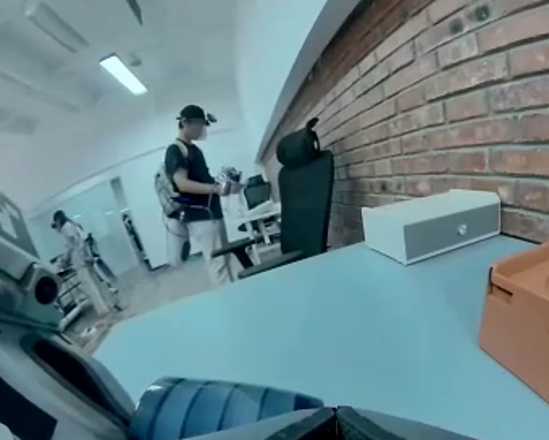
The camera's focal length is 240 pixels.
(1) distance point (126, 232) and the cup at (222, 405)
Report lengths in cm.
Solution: 509.6 centimetres
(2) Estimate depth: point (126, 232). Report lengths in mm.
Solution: 4421 millimetres
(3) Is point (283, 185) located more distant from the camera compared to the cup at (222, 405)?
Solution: yep
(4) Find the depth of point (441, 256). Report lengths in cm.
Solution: 33.0 centimetres
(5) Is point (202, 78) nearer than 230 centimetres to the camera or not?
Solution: nope
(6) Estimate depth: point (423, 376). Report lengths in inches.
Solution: 5.4 inches
